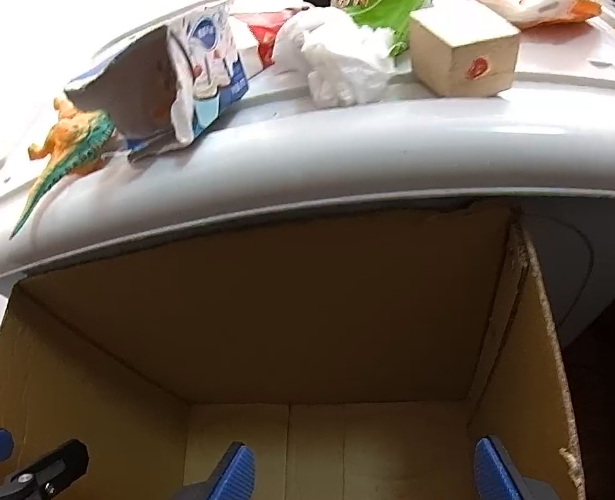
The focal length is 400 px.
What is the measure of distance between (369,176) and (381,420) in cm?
33.4

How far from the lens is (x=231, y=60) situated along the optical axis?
0.621ft

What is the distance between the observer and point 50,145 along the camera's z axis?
0.196 metres

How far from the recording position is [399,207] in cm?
18.0

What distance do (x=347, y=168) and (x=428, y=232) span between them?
0.063 metres

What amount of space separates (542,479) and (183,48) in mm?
233

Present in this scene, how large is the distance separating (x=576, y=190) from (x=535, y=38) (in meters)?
0.135

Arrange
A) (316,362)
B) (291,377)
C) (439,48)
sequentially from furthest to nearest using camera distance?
1. (291,377)
2. (316,362)
3. (439,48)

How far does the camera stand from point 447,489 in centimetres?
33.6

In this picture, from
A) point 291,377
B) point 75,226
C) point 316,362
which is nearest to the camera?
point 75,226

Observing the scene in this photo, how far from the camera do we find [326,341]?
300 millimetres

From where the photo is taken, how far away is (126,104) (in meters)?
0.145

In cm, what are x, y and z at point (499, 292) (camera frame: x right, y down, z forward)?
(11.2, 2.1, 21.6)

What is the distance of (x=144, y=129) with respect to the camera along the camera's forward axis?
0.522 feet

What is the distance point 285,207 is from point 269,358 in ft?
0.669

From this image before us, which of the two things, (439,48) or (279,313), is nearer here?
(439,48)

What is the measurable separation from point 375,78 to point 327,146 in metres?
0.036

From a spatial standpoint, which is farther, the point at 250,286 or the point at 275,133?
the point at 250,286

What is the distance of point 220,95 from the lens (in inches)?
7.09

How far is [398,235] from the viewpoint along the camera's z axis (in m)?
0.197

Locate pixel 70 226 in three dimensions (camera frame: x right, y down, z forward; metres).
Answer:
(-0.126, -0.020, 0.188)

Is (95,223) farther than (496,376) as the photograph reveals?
No

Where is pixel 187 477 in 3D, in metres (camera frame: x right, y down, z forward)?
(-0.158, 0.267, 0.423)
